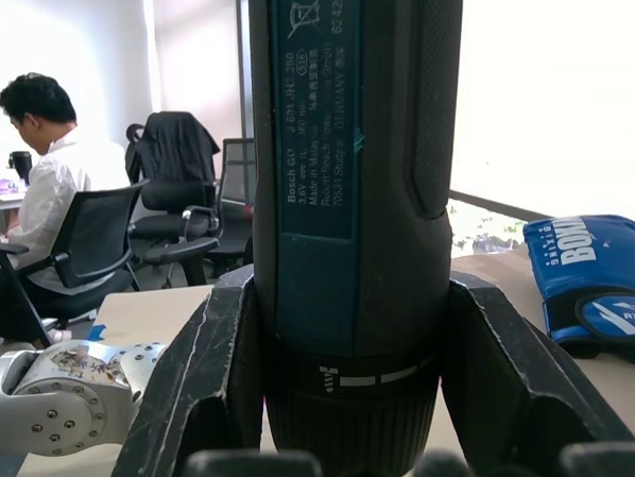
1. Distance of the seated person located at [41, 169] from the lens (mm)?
1441 millimeters
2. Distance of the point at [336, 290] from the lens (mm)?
68 millimeters
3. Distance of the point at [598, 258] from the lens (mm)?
530 millimeters
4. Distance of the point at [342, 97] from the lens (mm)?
60 millimeters
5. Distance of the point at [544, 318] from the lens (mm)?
536 millimeters
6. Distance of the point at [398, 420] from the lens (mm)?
79 millimeters
